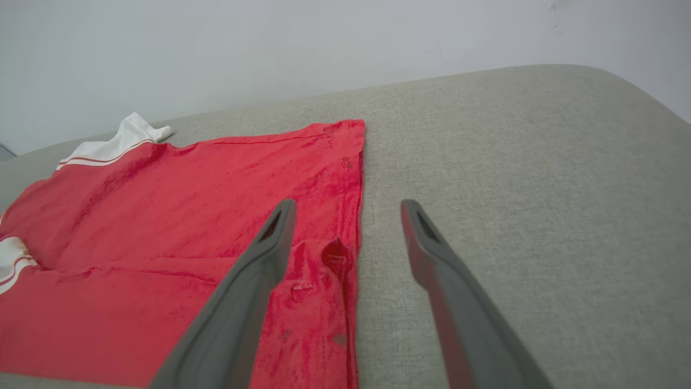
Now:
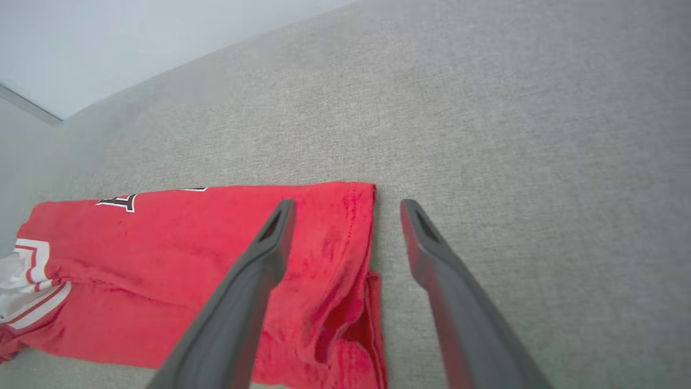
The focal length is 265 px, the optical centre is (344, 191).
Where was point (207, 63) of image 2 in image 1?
[190, 125]
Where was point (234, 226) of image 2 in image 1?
hidden
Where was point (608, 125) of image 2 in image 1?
[602, 249]
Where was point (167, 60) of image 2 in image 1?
[146, 110]
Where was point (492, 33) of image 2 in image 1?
[480, 141]
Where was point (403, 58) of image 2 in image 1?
[397, 153]
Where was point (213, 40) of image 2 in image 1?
[199, 98]
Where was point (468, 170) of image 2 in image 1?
hidden
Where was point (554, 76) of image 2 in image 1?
[544, 193]
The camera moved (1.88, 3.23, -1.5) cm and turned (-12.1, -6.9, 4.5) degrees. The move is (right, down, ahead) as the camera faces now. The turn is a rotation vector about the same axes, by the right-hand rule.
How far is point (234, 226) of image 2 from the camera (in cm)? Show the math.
In image 1: hidden, so can't triangulate
Depth by eye: about 20.8 cm
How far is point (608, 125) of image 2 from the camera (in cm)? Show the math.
In image 1: (602, 249)
Lens distortion: too large to triangulate
Depth by eye: about 15.9 cm
